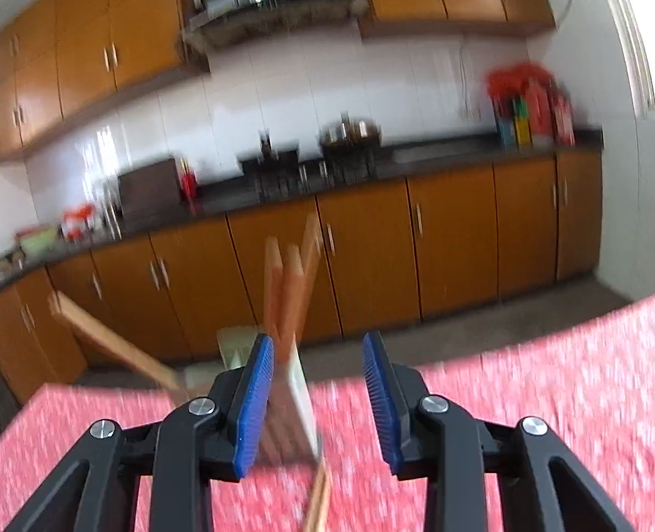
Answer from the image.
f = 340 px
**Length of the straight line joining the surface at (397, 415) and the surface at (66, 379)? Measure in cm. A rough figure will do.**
205

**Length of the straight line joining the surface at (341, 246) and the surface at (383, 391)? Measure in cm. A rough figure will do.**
134

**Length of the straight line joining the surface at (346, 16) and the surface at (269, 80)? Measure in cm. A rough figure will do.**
57

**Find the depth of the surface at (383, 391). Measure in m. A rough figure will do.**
0.09

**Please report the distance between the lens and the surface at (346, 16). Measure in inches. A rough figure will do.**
57

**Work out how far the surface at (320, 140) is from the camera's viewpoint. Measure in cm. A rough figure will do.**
152

